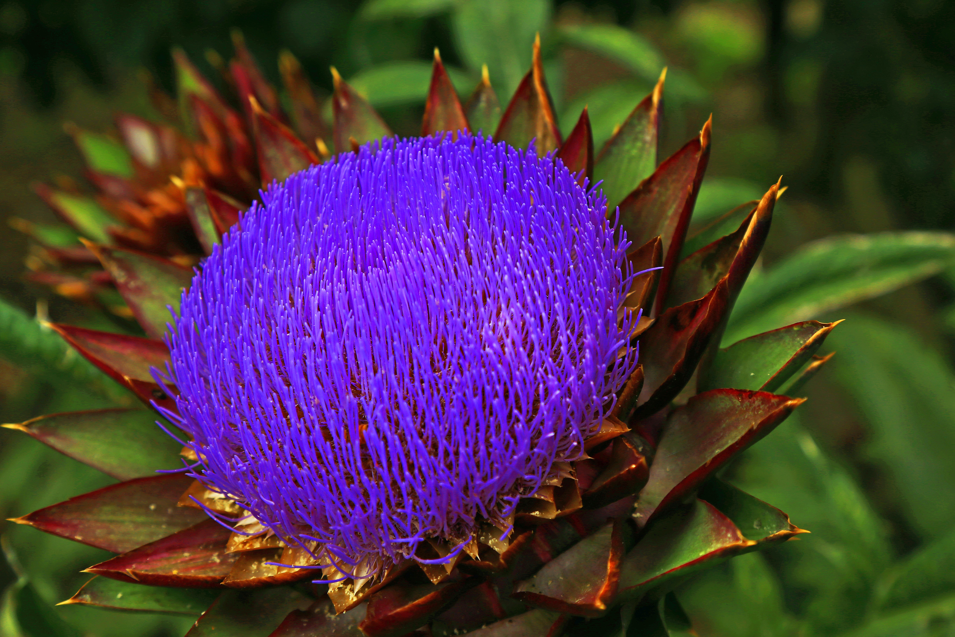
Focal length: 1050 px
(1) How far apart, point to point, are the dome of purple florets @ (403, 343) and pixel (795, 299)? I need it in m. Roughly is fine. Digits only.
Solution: 0.11
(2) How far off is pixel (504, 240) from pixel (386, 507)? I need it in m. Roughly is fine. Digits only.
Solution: 0.05
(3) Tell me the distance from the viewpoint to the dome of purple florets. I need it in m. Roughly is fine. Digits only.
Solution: 0.17
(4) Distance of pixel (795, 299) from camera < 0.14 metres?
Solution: nope
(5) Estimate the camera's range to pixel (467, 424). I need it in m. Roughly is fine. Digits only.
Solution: 0.17
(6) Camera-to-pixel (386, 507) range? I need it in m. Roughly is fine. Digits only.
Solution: 0.17
